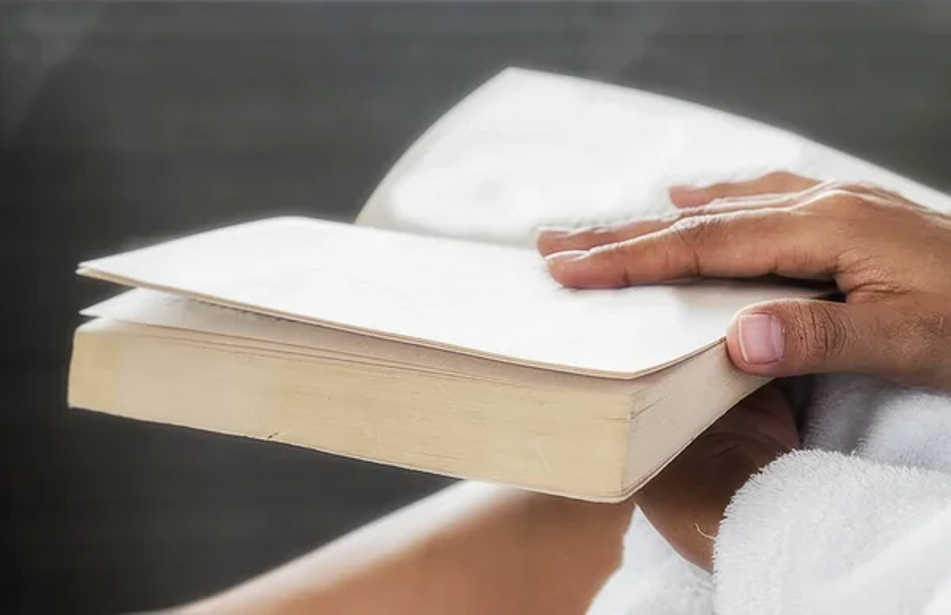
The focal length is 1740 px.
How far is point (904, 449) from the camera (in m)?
0.511
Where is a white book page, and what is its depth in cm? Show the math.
Position in the image: (441, 295)
Edge pixels: (86, 263), (802, 295)
Span in the image = sqrt((802 - 86)^2 + (295 - 263)^2) = 717 px
True span: about 20.0 cm
Distance = focal length * true span / span in the image = 1740 * 20.0 / 717 = 48.5 cm
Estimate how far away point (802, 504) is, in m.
0.454
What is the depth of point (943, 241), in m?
0.528
